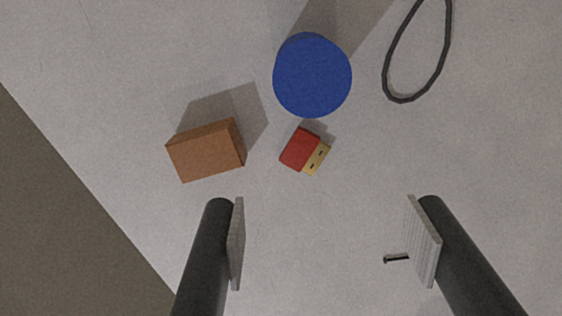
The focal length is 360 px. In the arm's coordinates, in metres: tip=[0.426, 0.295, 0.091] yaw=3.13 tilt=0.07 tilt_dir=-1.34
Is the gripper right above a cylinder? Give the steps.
Cylinder: pixel (311, 75)
Spot straight below the gripper: (303, 104)
Gap right in the image ≈ 0.004 m
Gap up in the image ≈ 0.016 m
Image right, in the arm's axes = (cos(yaw), sin(yaw)) = (cos(3.13), sin(3.13)) = (-1.000, 0.012)
Image up, in the arm's axes = (-sin(yaw), cos(yaw)) = (-0.012, -1.000)
Move = gap right × image right + gap up × image up = 0.004 × (-1.000, 0.012) + 0.016 × (-0.012, -1.000) = (-0.004, -0.016) m
Target = tip + move = (0.426, 0.295) + (-0.004, -0.016) = (0.422, 0.279) m
Length of the move = √((-0.004)² + (-0.016)²) = 0.016 m
Lined up (within 0.02 m)? 0.016 < 0.02, so yes
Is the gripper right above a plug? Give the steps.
Plug: pixel (304, 151)
Spot straight below the gripper: (303, 104)
Gap right in the image ≈ 0.004 m
Gap up in the image ≈ -0.046 m
Image right, in the arm's axes = (cos(yaw), sin(yaw)) = (cos(3.13), sin(3.13)) = (-1.000, 0.012)
Image up, in the arm's axes = (-sin(yaw), cos(yaw)) = (-0.012, -1.000)
Move = gap right × image right + gap up × image up = 0.004 × (-1.000, 0.012) + (-0.046) × (-0.012, -1.000) = (-0.003, 0.046) m
Target = tip + move = (0.426, 0.295) + (-0.003, 0.046) = (0.423, 0.341) m
Length of the move = √((-0.003)² + 0.046²) = 0.046 m
Lined up (within 0.02 m)? 0.046 ≥ 0.02, so no
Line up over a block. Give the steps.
Block: pixel (207, 150)
Spot straight below the gripper: (303, 104)
Gap right in the image ≈ -0.062 m
Gap up in the image ≈ -0.039 m
Image right, in the arm's axes = (cos(yaw), sin(yaw)) = (cos(3.13), sin(3.13)) = (-1.000, 0.012)
Image up, in the arm's axes = (-sin(yaw), cos(yaw)) = (-0.012, -1.000)
Move = gap right × image right + gap up × image up = -0.062 × (-1.000, 0.012) + (-0.039) × (-0.012, -1.000) = (0.062, 0.038) m
Target = tip + move = (0.426, 0.295) + (0.062, 0.038) = (0.488, 0.333) m
Length of the move = √(0.062² + 0.038²) = 0.073 m
Lined up before the move (within 0.02 m)? 0.073 ≥ 0.02, so no
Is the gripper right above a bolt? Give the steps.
Bolt: pixel (394, 259)
Spot straight below the gripper: (303, 104)
Gap right in the image ≈ 0.080 m
Gap up in the image ≈ -0.143 m
Image right, in the arm's axes = (cos(yaw), sin(yaw)) = (cos(3.13), sin(3.13)) = (-1.000, 0.012)
Image up, in the arm's axes = (-sin(yaw), cos(yaw)) = (-0.012, -1.000)
Move = gap right × image right + gap up × image up = 0.080 × (-1.000, 0.012) + (-0.143) × (-0.012, -1.000) = (-0.078, 0.144) m
Target = tip + move = (0.426, 0.295) + (-0.078, 0.144) = (0.348, 0.439) m
Length of the move = √((-0.078)² + 0.144²) = 0.164 m
Lined up (within 0.02 m)? 0.164 ≥ 0.02, so no
